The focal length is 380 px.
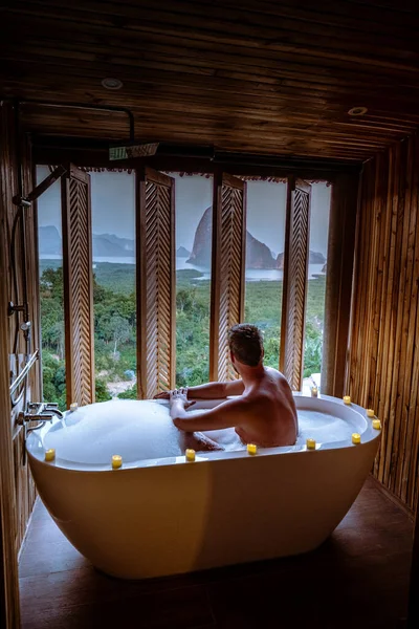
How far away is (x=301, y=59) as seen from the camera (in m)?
1.56

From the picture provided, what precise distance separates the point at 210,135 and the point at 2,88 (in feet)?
3.90

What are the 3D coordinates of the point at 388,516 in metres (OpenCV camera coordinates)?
(1.14, 1.28, 2.43)

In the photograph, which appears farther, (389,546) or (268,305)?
(268,305)

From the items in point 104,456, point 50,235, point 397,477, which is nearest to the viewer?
point 104,456

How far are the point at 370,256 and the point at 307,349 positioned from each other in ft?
12.7

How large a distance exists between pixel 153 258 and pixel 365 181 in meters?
1.71

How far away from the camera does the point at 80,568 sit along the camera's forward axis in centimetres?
199

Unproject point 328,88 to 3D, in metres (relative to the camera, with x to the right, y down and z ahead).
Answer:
(0.56, -1.06, 1.79)

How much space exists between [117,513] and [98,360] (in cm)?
443

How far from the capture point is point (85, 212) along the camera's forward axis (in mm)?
2713

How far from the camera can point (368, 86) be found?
176 centimetres

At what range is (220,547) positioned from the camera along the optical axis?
1.92m

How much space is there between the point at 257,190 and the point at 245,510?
15.0 ft

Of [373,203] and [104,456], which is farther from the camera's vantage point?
[373,203]

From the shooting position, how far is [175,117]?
2.19 m

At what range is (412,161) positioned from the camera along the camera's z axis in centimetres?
242

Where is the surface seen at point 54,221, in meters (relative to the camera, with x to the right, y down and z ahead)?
(-2.09, -1.25, 5.16)

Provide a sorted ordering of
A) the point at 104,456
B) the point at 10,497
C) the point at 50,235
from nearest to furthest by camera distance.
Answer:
the point at 10,497 → the point at 104,456 → the point at 50,235

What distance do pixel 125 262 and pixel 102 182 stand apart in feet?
3.72

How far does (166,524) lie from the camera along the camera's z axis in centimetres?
178

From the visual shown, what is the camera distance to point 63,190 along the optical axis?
103 inches
